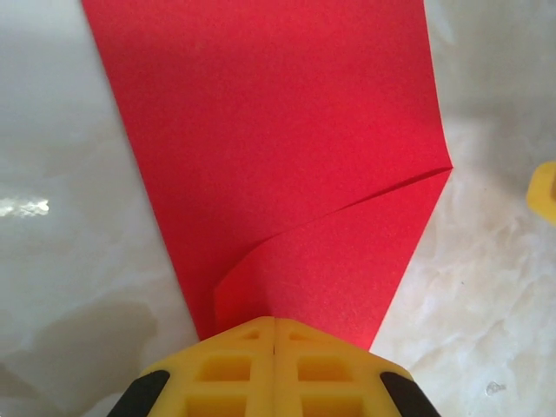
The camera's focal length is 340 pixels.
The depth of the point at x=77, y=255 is 7.6 centimeters.
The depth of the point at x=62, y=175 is 7.3 centimeters.
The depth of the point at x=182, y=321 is 8.7 centimeters.
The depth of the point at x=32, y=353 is 7.4 centimeters.
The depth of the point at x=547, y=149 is 14.4 centimeters.
